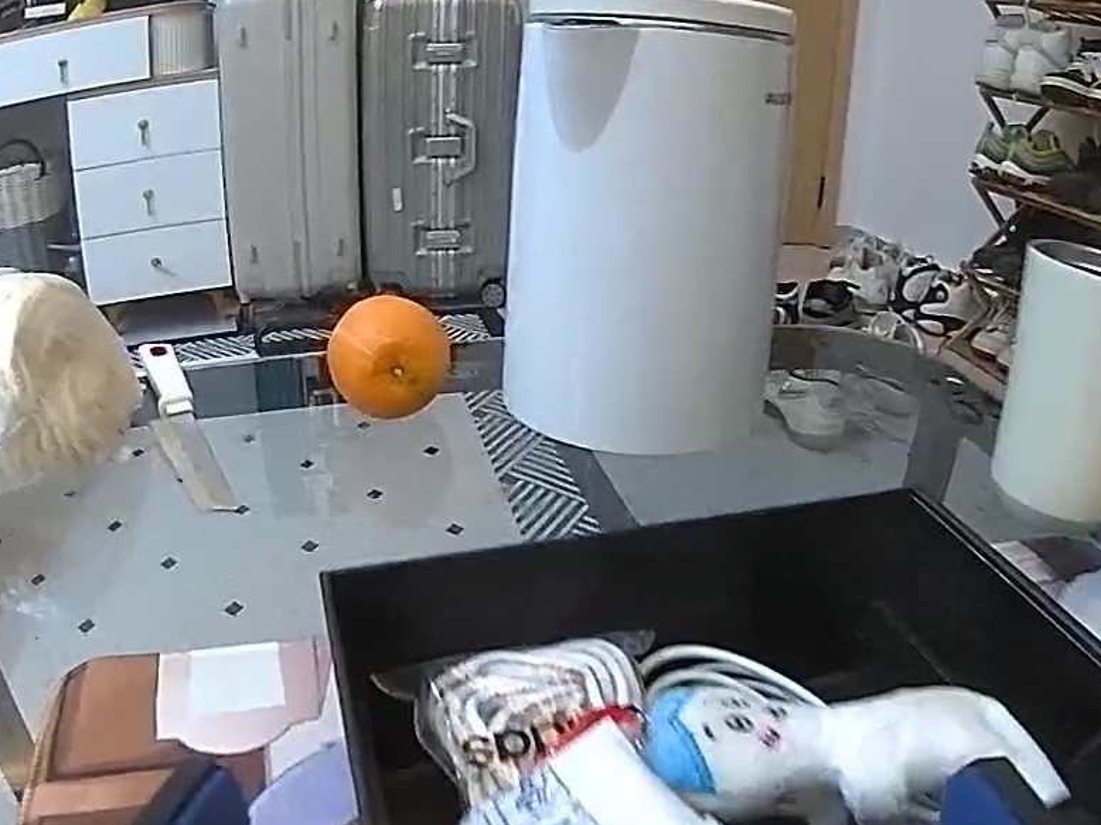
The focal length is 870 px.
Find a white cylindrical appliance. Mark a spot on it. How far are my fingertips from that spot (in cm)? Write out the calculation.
Where the fingertips would meet: pixel (594, 742), depth ≈ 13.1 cm
White cylindrical appliance: pixel (653, 116), depth ≈ 34.9 cm
Ahead = object depth - fingertip depth = 34.9 - 13.1 = 21.8 cm
Right of the fingertips ≈ 2.5 cm
Down from the fingertips ≈ -20.8 cm
Straight-line distance = sqrt(ahead^2 + right^2 + down^2) = sqrt(21.8^2 + 2.5^2 + (-20.8)^2) = 30.2 cm
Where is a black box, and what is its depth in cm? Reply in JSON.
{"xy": [865, 595], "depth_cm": 26.5}
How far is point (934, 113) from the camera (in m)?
2.06
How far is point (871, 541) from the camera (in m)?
0.25
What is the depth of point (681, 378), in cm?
41.8
